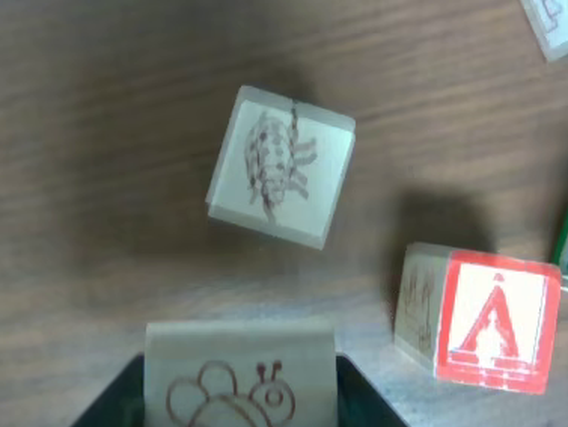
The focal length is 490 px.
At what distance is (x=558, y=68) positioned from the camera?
0.531 feet

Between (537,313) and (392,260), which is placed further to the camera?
(392,260)

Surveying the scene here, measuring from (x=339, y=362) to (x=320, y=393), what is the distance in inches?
0.44

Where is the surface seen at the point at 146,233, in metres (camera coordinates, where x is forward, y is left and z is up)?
(0.146, 0.042, -0.006)

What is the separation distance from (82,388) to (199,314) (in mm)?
42

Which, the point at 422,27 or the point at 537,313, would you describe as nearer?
the point at 537,313

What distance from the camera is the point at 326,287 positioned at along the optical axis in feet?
0.50

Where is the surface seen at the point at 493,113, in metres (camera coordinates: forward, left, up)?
(0.159, -0.065, 0.031)

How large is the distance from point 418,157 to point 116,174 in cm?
9.3

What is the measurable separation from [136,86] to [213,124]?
26mm

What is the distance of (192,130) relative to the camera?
0.15 metres

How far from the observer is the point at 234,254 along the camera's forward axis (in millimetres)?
149

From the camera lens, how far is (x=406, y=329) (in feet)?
0.47

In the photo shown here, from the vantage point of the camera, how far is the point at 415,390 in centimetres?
15.6

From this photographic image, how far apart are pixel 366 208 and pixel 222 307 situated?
5.4 cm

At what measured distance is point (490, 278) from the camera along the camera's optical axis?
0.13 m

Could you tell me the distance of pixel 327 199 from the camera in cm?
12.2

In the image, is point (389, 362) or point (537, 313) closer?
point (537, 313)

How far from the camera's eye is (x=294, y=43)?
152 mm

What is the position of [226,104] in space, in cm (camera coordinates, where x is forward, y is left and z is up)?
(14.9, 1.8, 3.3)

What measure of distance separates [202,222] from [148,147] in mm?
28
